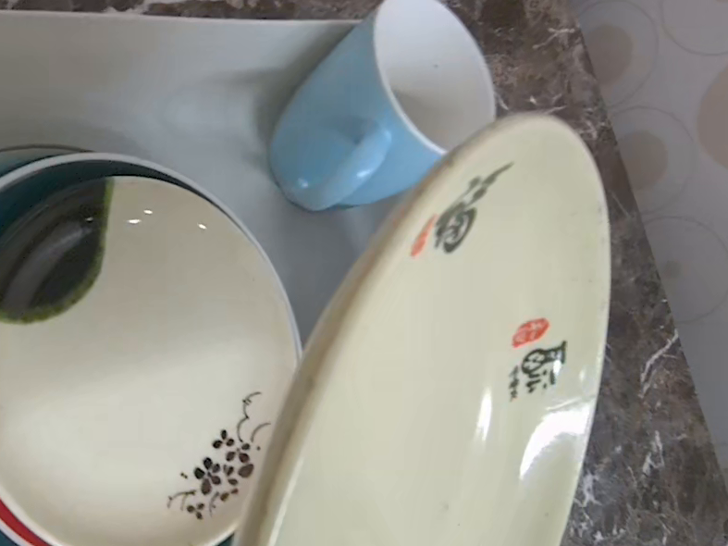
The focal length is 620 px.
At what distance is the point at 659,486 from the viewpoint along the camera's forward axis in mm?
588

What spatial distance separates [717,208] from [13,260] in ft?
2.196

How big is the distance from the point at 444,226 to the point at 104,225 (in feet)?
0.591

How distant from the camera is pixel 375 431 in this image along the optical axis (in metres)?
0.132

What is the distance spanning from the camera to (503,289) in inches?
6.41

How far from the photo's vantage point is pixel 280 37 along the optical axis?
0.306 meters

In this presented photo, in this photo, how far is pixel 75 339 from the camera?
0.242 metres

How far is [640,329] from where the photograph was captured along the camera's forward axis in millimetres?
625

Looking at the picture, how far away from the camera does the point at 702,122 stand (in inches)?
27.47

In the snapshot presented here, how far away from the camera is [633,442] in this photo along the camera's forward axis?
1.890ft

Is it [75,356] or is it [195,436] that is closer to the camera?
[75,356]

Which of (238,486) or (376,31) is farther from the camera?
(376,31)

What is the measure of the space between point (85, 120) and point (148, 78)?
0.037m

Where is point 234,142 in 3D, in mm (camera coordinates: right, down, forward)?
(-78, -72, 359)

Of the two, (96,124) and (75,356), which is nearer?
(75,356)

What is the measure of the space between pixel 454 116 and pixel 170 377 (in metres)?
0.181

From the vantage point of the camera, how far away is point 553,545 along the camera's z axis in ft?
0.623

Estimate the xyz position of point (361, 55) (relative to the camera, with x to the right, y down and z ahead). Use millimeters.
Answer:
(-5, -95, 300)

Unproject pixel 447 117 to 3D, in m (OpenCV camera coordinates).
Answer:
(0.036, -0.070, 0.321)

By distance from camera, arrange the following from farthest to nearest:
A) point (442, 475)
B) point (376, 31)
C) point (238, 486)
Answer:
point (376, 31), point (238, 486), point (442, 475)

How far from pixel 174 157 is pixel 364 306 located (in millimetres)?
273

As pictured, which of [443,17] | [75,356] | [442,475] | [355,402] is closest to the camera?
[355,402]

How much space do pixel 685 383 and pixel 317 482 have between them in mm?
615
